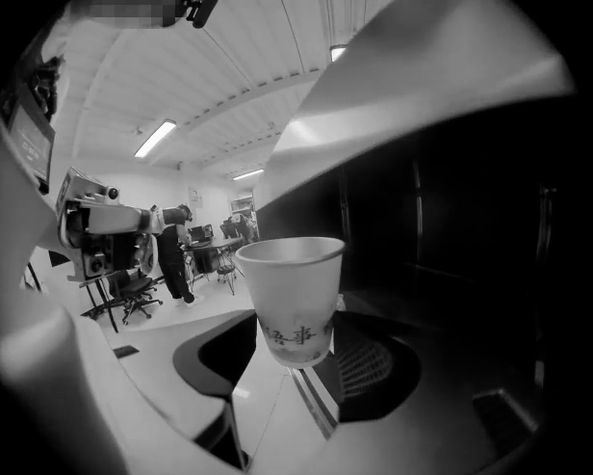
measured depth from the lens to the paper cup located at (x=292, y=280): 6.9 centimeters
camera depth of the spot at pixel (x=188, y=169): 306.7 centimeters
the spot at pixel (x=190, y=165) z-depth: 309.8 centimeters
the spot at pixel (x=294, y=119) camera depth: 13.7 centimeters
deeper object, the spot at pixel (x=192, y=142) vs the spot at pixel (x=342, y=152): The spot at pixel (x=192, y=142)
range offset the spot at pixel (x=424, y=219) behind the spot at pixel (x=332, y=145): 24.5 centimeters
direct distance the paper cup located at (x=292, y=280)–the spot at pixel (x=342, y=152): 8.9 centimeters
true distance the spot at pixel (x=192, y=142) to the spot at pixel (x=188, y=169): 111.3 centimeters
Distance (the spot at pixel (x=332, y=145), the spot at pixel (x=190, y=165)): 452.7 centimeters
